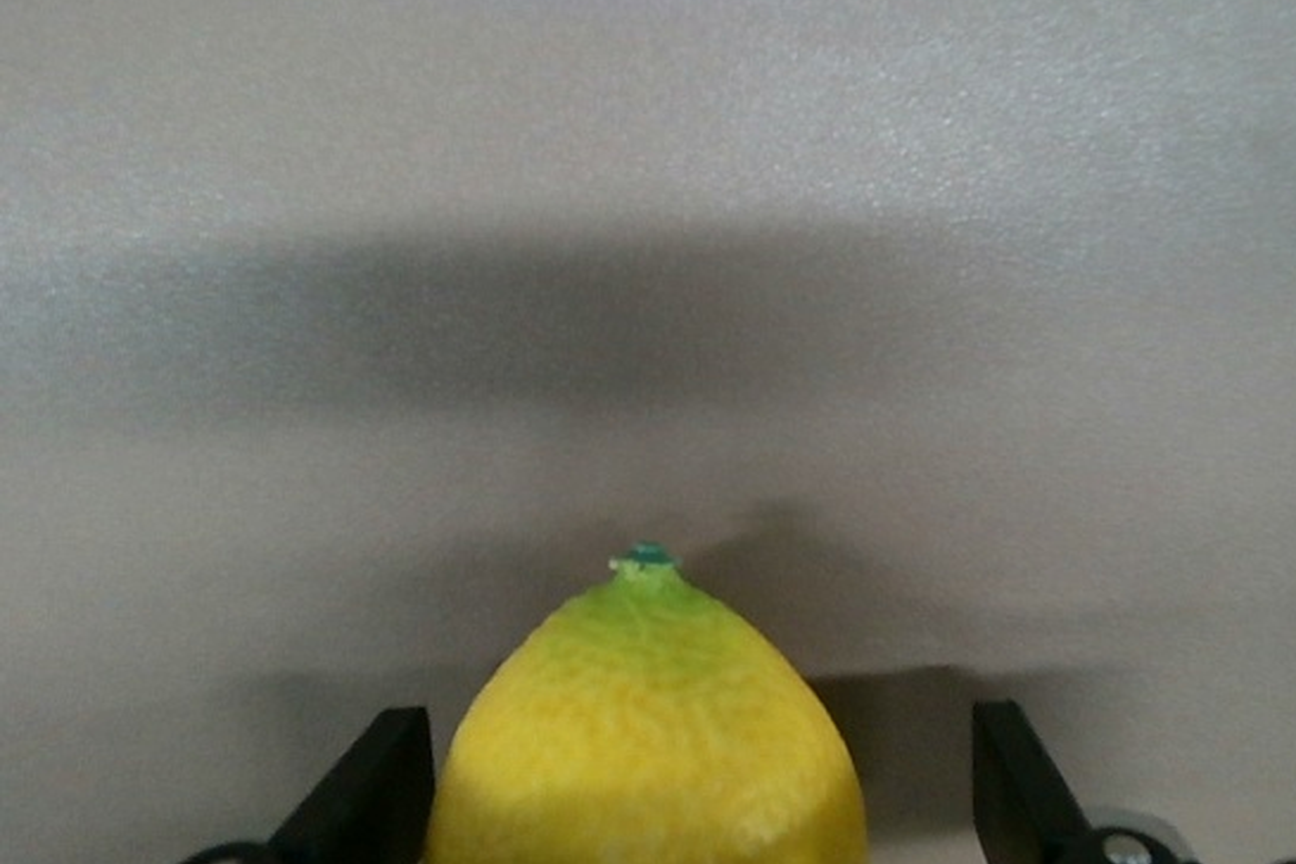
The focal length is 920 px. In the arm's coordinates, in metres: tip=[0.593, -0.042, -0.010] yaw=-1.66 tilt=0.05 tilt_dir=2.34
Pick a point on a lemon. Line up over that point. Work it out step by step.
Lemon: pixel (644, 784)
Going straight down, the gripper lands at: (705, 717)
Offset right in the image ≈ -0.002 m
Offset up in the image ≈ 0.022 m (measured in the arm's xy plane; from this camera angle, the point appears below the landing spot)
Image right, in the arm's axes = (cos(yaw), sin(yaw)) = (cos(-1.66), sin(-1.66)) = (-0.089, -0.996)
Image up, in the arm's axes = (-sin(yaw), cos(yaw)) = (0.996, -0.089)
Move = offset right * image right + offset up * image up = -0.002 * (-0.089, -0.996) + 0.022 * (0.996, -0.089) = (0.022, 0.000) m
Goal = tip + move = (0.593, -0.042) + (0.022, 0.000) = (0.615, -0.042) m
Length of the move = sqrt(0.022^2 + 0.000^2) = 0.022 m
Lined up already (within 0.02 m)? 0.022 >= 0.02, so no
